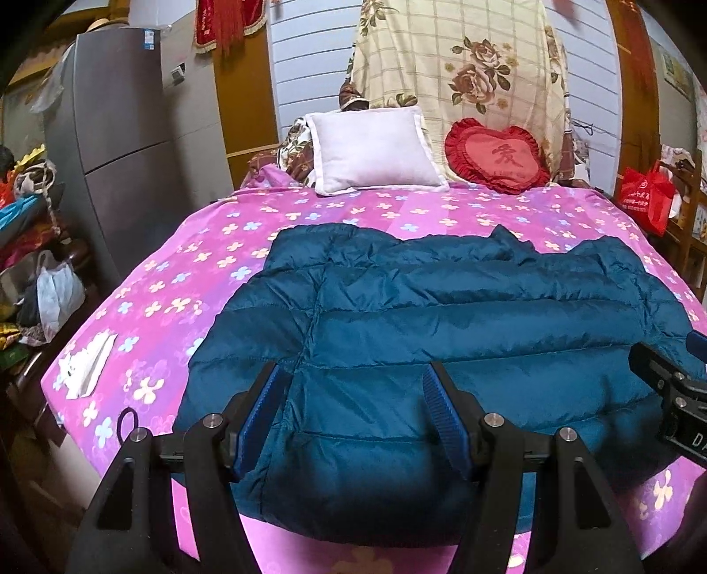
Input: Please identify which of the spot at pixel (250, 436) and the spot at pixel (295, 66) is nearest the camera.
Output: the spot at pixel (250, 436)
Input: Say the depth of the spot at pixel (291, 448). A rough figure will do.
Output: 0.14 meters
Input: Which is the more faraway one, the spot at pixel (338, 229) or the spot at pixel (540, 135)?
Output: the spot at pixel (540, 135)
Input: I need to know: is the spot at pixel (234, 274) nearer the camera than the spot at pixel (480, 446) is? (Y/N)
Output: N
